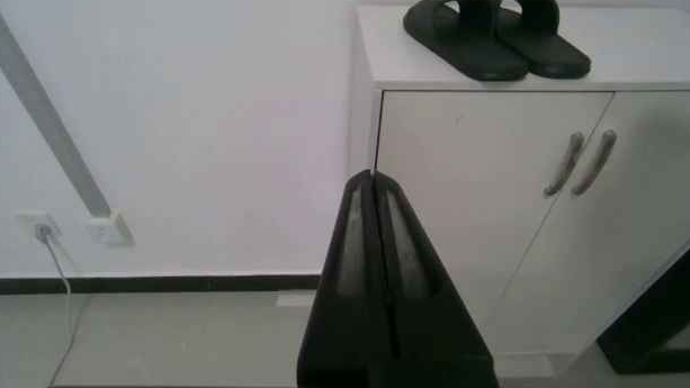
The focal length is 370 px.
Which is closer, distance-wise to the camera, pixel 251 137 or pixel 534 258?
pixel 534 258

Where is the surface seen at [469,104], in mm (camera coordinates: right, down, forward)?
(115, -83, 338)

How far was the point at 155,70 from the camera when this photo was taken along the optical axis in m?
0.546

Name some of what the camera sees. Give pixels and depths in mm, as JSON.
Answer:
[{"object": "white cabinet", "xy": [467, 195], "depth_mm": 415}]

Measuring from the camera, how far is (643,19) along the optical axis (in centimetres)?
48.6

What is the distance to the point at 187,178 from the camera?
26.41 inches

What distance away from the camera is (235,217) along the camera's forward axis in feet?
2.416

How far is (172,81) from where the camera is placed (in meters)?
0.559

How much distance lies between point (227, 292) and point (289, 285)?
0.153m

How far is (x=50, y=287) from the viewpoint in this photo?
2.741ft

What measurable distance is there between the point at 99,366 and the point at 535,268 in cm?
87.0

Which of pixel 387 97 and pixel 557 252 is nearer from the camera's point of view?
pixel 387 97

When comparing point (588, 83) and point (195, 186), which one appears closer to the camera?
point (588, 83)

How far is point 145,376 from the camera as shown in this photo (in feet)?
2.468

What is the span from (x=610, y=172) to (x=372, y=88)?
0.298 meters

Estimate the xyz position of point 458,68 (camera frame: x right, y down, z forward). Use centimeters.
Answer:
(10.3, -11.5, 33.5)

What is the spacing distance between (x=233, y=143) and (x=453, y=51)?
0.414 metres

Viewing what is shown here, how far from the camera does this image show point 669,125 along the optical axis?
38.0 cm
